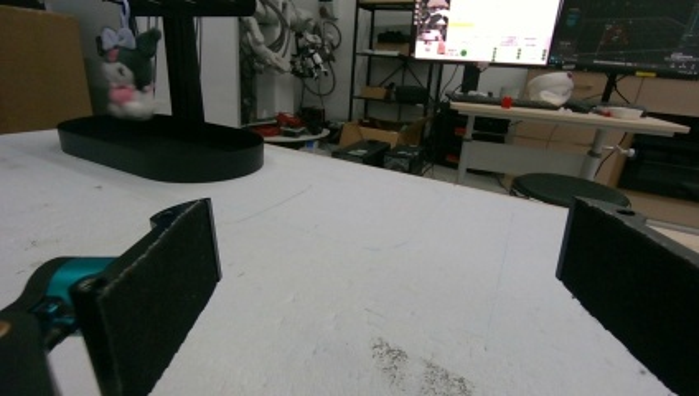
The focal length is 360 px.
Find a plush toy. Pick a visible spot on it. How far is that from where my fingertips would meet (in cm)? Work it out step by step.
Where the fingertips would meet: at (377, 218), depth ≈ 11.2 cm
Plush toy: at (129, 51), depth ≈ 47.7 cm
Forward = object depth - fingertip depth = 47.7 - 11.2 = 36.5 cm
Right of the fingertips ≈ -30.4 cm
Down from the fingertips ≈ -20.2 cm
Straight-line distance = sqrt(forward^2 + right^2 + down^2) = sqrt(36.5^2 + (-30.4)^2 + (-20.2)^2) = 51.6 cm
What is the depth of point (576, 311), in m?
0.21
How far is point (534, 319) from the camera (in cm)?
20.6
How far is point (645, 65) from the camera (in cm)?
142.8
